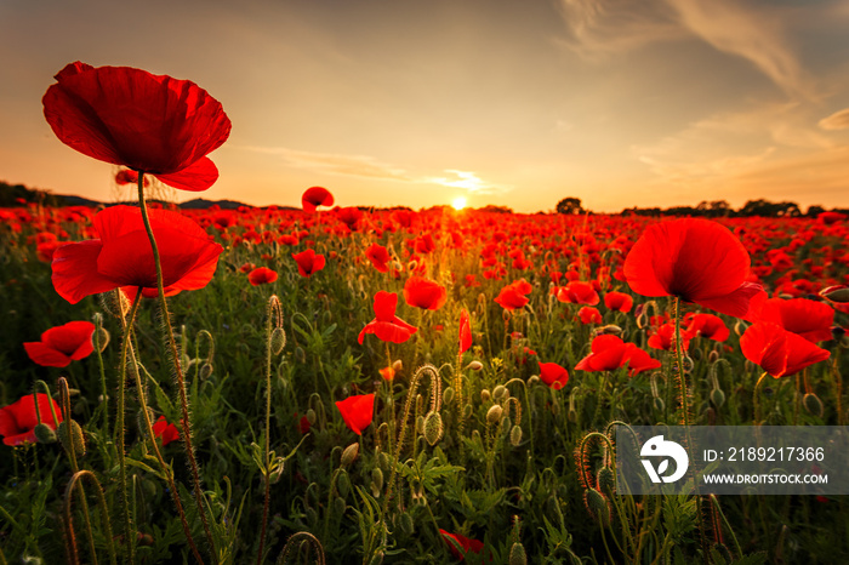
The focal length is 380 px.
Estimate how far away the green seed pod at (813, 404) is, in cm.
48.9
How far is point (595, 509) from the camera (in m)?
0.31
